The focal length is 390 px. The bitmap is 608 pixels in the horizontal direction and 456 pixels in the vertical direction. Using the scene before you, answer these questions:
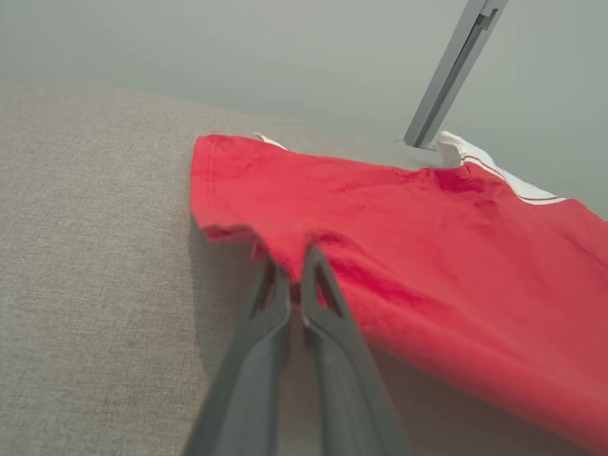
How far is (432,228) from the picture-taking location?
30.6 cm

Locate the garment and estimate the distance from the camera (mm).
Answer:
(468, 261), 280 mm

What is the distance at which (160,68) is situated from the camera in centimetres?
67.3

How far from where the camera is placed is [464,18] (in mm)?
649

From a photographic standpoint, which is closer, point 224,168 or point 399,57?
point 224,168

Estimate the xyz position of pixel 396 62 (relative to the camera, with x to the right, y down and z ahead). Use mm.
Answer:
(166, -297, 692)

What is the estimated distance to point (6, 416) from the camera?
6.44 inches

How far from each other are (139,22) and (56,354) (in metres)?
0.609

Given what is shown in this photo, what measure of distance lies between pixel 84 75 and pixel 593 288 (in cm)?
77.7

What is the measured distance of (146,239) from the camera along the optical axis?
0.820 feet

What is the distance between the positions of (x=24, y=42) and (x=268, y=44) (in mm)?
410

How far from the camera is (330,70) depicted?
0.694 meters

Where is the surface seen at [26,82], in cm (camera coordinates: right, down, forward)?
(-29.1, -15.3, 39.5)

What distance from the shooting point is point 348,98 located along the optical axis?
730mm

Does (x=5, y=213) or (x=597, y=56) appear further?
(x=597, y=56)

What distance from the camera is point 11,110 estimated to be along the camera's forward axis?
337 millimetres

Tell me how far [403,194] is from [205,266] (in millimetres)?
185

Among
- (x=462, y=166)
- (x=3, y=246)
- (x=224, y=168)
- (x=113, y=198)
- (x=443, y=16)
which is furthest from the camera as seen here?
(x=443, y=16)
